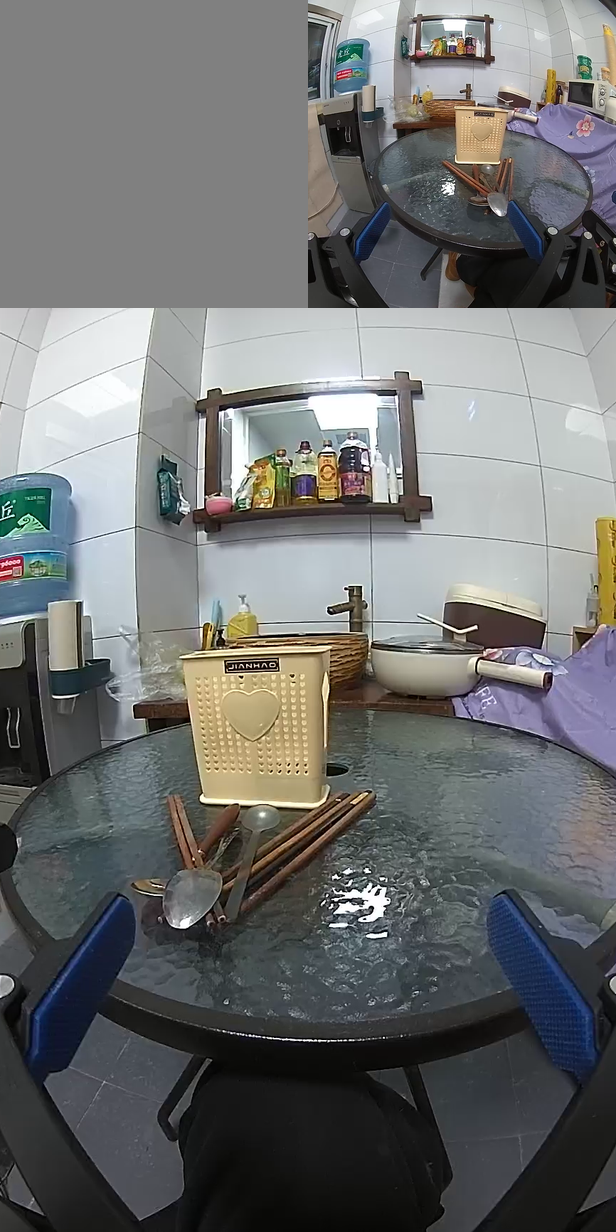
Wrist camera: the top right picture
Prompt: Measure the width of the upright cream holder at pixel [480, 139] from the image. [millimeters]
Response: It measures about 130 mm.

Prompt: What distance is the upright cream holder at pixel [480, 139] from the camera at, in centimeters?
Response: Approximately 37.8 cm.

